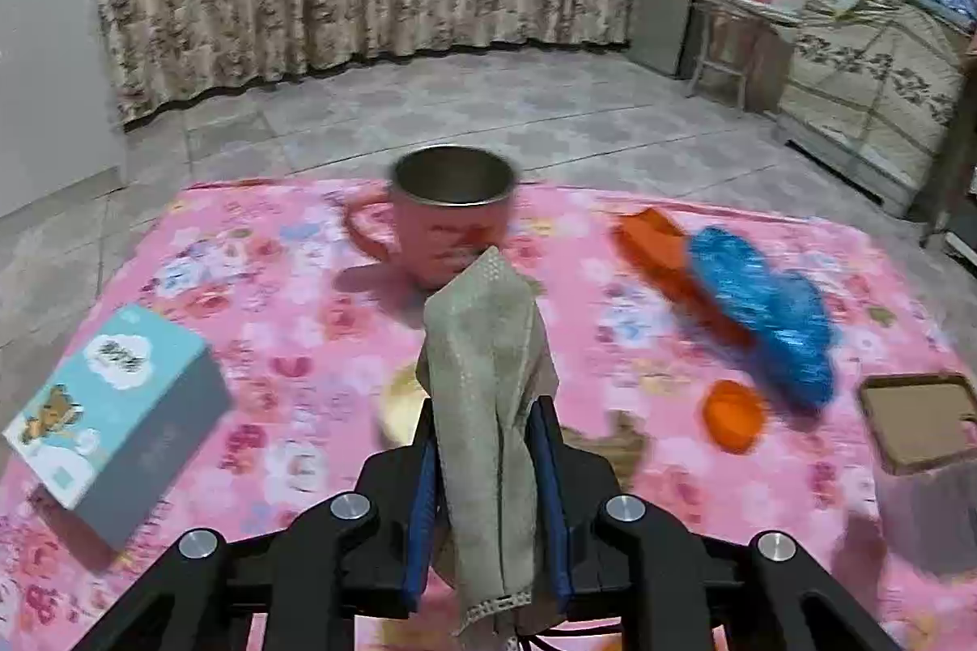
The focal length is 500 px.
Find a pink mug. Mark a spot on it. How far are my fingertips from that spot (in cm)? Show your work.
Where the fingertips would meet: at (484, 421), depth ≈ 13.1 cm
Pink mug: at (452, 230), depth ≈ 26.9 cm
Ahead = object depth − fingertip depth = 26.9 − 13.1 = 13.8 cm
Right of the fingertips ≈ -1.8 cm
Down from the fingertips ≈ -6.7 cm
Total distance = √(ahead² + right² + down²) = √(13.8² + (-1.8)² + (-6.7)²) = 15.4 cm
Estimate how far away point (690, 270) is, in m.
0.295
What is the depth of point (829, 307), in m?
0.325
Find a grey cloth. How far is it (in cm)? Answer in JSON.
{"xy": [483, 365], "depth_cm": 10.1}
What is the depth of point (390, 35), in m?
2.095
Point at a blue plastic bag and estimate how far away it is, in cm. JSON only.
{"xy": [779, 307], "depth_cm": 27.0}
